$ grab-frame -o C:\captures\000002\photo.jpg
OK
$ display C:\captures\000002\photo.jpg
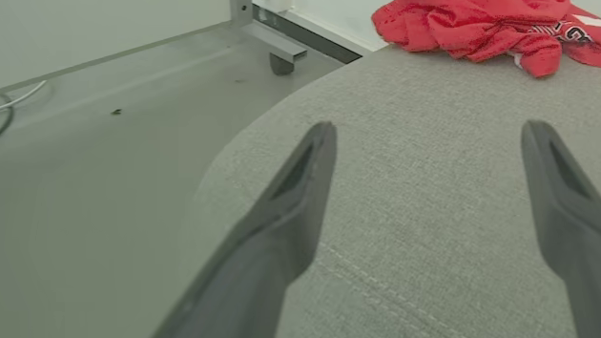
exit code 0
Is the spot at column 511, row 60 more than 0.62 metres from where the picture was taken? no
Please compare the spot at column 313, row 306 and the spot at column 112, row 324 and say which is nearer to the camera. spot at column 313, row 306
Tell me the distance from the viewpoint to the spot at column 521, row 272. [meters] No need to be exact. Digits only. 0.23
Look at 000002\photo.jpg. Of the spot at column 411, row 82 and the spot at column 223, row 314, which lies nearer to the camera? spot at column 223, row 314
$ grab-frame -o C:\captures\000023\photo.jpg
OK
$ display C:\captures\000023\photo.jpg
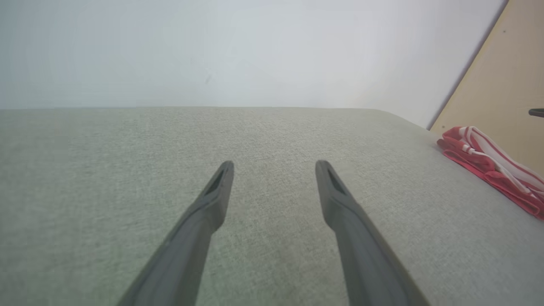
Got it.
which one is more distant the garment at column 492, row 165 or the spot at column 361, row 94 spot at column 361, row 94
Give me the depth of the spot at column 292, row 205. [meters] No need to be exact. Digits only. 0.15
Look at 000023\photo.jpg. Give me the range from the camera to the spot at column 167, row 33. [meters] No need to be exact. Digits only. 0.36
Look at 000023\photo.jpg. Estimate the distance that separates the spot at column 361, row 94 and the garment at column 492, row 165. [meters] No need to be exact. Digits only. 0.47
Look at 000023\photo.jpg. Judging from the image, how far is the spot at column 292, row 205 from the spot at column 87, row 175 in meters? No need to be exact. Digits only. 0.14
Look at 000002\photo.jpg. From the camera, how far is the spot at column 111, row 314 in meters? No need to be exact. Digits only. 0.59
